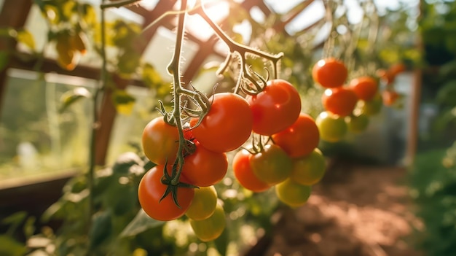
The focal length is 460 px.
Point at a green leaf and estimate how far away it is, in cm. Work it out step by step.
Pixel: (140, 225)
Endpoints: (119, 235), (164, 222)
Apparent size = sqrt((164 - 119)^2 + (235 - 222)^2) = 47 px
Physical size: about 5.8 cm
Depth = focal length * physical size / apparent size = 460 * 5.8 / 47 = 56.8 cm
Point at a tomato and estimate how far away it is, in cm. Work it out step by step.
Pixel: (224, 123)
Endpoints: (204, 146), (245, 99)
Apparent size = sqrt((245 - 204)^2 + (146 - 99)^2) = 62 px
Physical size: about 5.3 cm
Depth = focal length * physical size / apparent size = 460 * 5.3 / 62 = 39.3 cm
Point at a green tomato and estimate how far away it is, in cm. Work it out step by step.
Pixel: (210, 225)
Endpoints: (197, 236), (224, 212)
Apparent size = sqrt((224 - 197)^2 + (236 - 212)^2) = 36 px
Physical size: about 3.9 cm
Depth = focal length * physical size / apparent size = 460 * 3.9 / 36 = 49.8 cm
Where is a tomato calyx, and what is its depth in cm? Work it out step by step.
Pixel: (173, 184)
Endpoints: (173, 165), (178, 207)
Apparent size = sqrt((178 - 173)^2 + (207 - 165)^2) = 42 px
Physical size: about 3.5 cm
Depth = focal length * physical size / apparent size = 460 * 3.5 / 42 = 38.3 cm
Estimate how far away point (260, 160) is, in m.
0.476
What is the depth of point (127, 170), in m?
0.660
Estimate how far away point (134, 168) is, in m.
0.659
